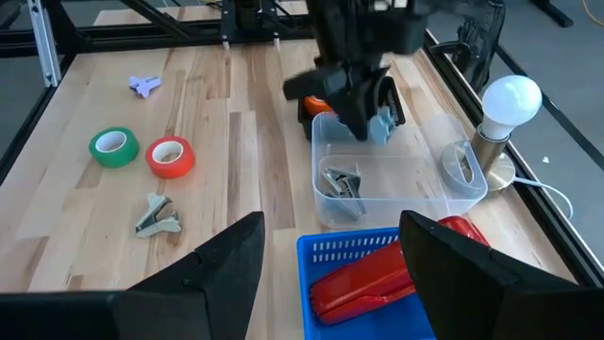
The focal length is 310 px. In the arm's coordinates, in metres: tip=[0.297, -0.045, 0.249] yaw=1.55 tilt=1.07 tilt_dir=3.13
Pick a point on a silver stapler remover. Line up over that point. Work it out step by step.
Silver stapler remover: at (342, 182)
Where the gripper would land: below the image
Error right in the image ≈ 0.032 m
Error up in the image ≈ 0.198 m
Image right, in the arm's axes = (cos(yaw), sin(yaw)) = (cos(1.55), sin(1.55)) = (0.021, 1.000)
Image up, in the arm's axes = (-sin(yaw), cos(yaw)) = (-1.000, 0.021)
Move = error right * image right + error up * image up = 0.032 * (0.021, 1.000) + 0.198 * (-1.000, 0.021) = (-0.197, 0.036) m
Goal = tip + move = (0.297, -0.045) + (-0.197, 0.036) = (0.100, -0.009) m
Length of the move = sqrt((-0.197)^2 + 0.036^2) = 0.200 m
Already lined up (within 0.02 m)? 0.200 >= 0.02, so no
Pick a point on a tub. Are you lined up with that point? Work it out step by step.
Tub: at (396, 174)
Where the gripper would land: below the image
Error right in the image ≈ 0.116 m
Error up in the image ≈ 0.232 m
Image right, in the arm's axes = (cos(yaw), sin(yaw)) = (cos(1.55), sin(1.55)) = (0.021, 1.000)
Image up, in the arm's axes = (-sin(yaw), cos(yaw)) = (-1.000, 0.021)
Move = error right * image right + error up * image up = 0.116 * (0.021, 1.000) + 0.232 * (-1.000, 0.021) = (-0.230, 0.121) m
Goal = tip + move = (0.297, -0.045) + (-0.230, 0.121) = (0.067, 0.076) m
Length of the move = sqrt((-0.230)^2 + 0.121^2) = 0.260 m
Lined up (within 0.02 m)? 0.260 >= 0.02, so no
